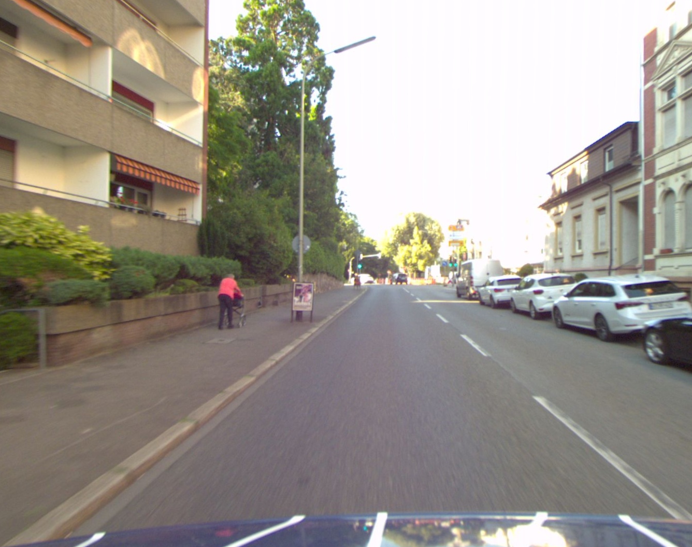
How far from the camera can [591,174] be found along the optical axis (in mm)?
23232

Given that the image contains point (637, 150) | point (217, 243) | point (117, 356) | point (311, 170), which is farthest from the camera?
point (311, 170)

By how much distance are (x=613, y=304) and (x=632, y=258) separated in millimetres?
11714

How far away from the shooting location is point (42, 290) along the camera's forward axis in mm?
7476

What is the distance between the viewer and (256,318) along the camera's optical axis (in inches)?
652

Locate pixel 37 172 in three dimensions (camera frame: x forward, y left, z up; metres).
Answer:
(12.48, 7.62, 2.49)

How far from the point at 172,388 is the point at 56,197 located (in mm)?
8698

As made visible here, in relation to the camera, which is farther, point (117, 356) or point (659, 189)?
point (659, 189)

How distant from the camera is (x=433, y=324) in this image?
47.3 feet

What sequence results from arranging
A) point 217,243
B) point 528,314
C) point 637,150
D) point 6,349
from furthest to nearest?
point 637,150 > point 528,314 > point 217,243 > point 6,349

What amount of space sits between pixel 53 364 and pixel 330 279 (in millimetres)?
32528

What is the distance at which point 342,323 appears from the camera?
16.1 meters

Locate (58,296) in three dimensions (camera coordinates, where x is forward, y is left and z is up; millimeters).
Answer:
(7333, 4197, -351)

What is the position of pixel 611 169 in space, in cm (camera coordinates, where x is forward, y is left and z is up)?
(2166, -1283, 497)

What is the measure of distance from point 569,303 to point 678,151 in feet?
26.5

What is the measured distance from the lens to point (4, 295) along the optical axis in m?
7.32

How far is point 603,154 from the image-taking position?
21957mm

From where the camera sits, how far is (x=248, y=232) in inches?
707

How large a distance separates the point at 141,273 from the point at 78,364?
2.66 meters

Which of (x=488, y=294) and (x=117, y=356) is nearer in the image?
(x=117, y=356)

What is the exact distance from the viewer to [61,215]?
11.4 metres

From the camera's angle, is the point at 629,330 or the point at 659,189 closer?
the point at 629,330

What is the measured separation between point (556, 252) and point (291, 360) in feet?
75.0
